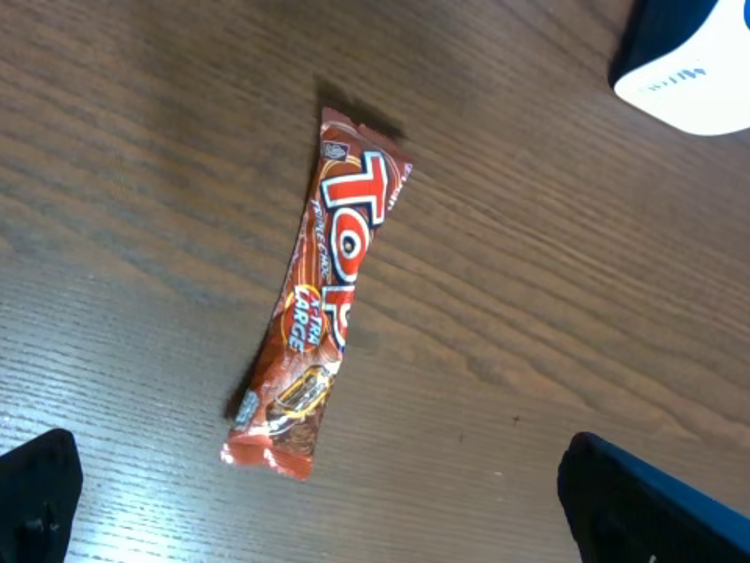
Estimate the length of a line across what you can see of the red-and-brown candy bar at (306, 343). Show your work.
Physical span ≈ 16.8 cm
Opposite edges: (269, 466), (370, 131)
Apparent span = √((370 - 269)² + (466 - 131)²) = 350 px
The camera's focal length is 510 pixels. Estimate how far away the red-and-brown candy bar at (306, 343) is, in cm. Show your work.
Depth = focal length · physical span / apparent span = 510 · 16.8 / 350 = 24.5 cm
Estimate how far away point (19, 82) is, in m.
0.21
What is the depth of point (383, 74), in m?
0.26
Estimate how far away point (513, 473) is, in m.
0.32
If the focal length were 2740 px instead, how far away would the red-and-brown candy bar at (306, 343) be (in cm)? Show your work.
Depth = focal length · physical span / apparent span = 2740 · 16.8 / 350 = 131.5 cm
